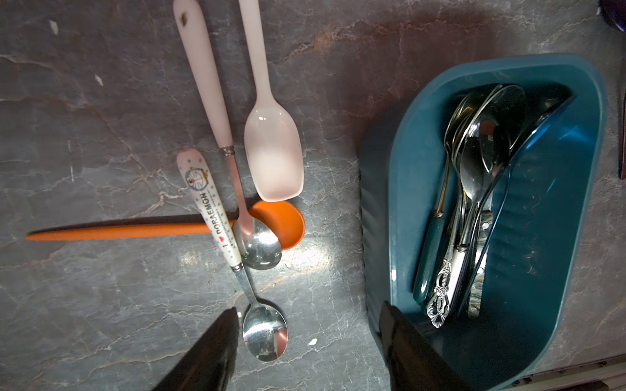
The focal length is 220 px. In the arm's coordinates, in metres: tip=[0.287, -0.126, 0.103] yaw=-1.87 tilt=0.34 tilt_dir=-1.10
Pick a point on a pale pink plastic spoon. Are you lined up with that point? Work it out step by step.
Pale pink plastic spoon: at (273, 159)
Spot straight below the gripper: (285, 240)
Offset right in the picture: about -0.007 m
Offset up in the picture: about 0.057 m
Picture right, in the arm's axes = (cos(yaw), sin(yaw)) = (cos(-1.87), sin(-1.87)) = (-0.295, -0.956)
Picture up, in the arm's axes = (-sin(yaw), cos(yaw)) = (0.956, -0.295)
Move = offset right * picture right + offset up * picture up = -0.007 * (-0.295, -0.956) + 0.057 * (0.956, -0.295) = (0.057, -0.010) m
Goal = tip + move = (0.287, -0.126) + (0.057, -0.010) = (0.344, -0.136) m
Length of the move = sqrt(0.057^2 + (-0.010)^2) = 0.058 m
Lined up (within 0.02 m)? 0.058 >= 0.02, so no
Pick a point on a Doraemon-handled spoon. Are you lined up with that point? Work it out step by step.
Doraemon-handled spoon: at (212, 206)
Spot straight below the gripper: (285, 240)
Offset right in the picture: about -0.047 m
Offset up in the picture: about 0.031 m
Picture right, in the arm's axes = (cos(yaw), sin(yaw)) = (cos(-1.87), sin(-1.87)) = (-0.295, -0.956)
Picture up, in the arm's axes = (-sin(yaw), cos(yaw)) = (0.956, -0.295)
Move = offset right * picture right + offset up * picture up = -0.047 * (-0.295, -0.956) + 0.031 * (0.956, -0.295) = (0.044, 0.036) m
Goal = tip + move = (0.287, -0.126) + (0.044, 0.036) = (0.331, -0.090) m
Length of the move = sqrt(0.044^2 + 0.036^2) = 0.057 m
Lined up (within 0.02 m)? 0.057 >= 0.02, so no
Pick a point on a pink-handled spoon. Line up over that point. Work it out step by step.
Pink-handled spoon: at (263, 248)
Spot straight below the gripper: (285, 240)
Offset right in the picture: about -0.017 m
Offset up in the picture: about -0.004 m
Picture right, in the arm's axes = (cos(yaw), sin(yaw)) = (cos(-1.87), sin(-1.87)) = (-0.295, -0.956)
Picture up, in the arm's axes = (-sin(yaw), cos(yaw)) = (0.956, -0.295)
Move = offset right * picture right + offset up * picture up = -0.017 * (-0.295, -0.956) + (-0.004) * (0.956, -0.295) = (0.001, 0.017) m
Goal = tip + move = (0.287, -0.126) + (0.001, 0.017) = (0.288, -0.109) m
Length of the move = sqrt(0.001^2 + 0.017^2) = 0.017 m
Lined up to begin with (within 0.02 m)? 0.017 < 0.02, so yes
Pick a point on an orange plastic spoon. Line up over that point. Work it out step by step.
Orange plastic spoon: at (135, 229)
Spot straight below the gripper: (285, 240)
Offset right in the picture: about -0.101 m
Offset up in the picture: about 0.015 m
Picture right, in the arm's axes = (cos(yaw), sin(yaw)) = (cos(-1.87), sin(-1.87)) = (-0.295, -0.956)
Picture up, in the arm's axes = (-sin(yaw), cos(yaw)) = (0.956, -0.295)
Move = offset right * picture right + offset up * picture up = -0.101 * (-0.295, -0.956) + 0.015 * (0.956, -0.295) = (0.044, 0.092) m
Goal = tip + move = (0.287, -0.126) + (0.044, 0.092) = (0.331, -0.034) m
Length of the move = sqrt(0.044^2 + 0.092^2) = 0.102 m
Lined up to begin with (within 0.02 m)? 0.102 >= 0.02, so no
